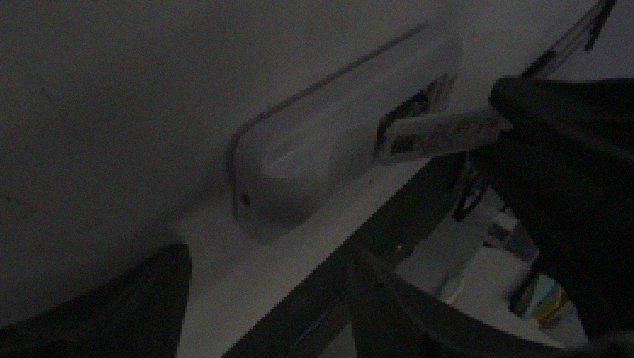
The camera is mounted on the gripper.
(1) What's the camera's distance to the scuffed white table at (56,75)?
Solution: 8.7 cm.
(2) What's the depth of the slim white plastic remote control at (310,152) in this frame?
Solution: 14.8 cm.
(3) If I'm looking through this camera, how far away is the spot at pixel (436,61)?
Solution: 19.4 cm.
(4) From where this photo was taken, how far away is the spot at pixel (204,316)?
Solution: 18.2 cm.
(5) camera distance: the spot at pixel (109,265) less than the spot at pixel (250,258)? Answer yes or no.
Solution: Yes.
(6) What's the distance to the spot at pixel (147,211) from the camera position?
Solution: 12.6 cm.
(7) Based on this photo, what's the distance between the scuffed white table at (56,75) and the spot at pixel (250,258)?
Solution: 11.8 cm.
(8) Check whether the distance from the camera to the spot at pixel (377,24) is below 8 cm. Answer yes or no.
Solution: No.
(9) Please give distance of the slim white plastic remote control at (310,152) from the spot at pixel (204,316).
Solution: 8.9 cm.
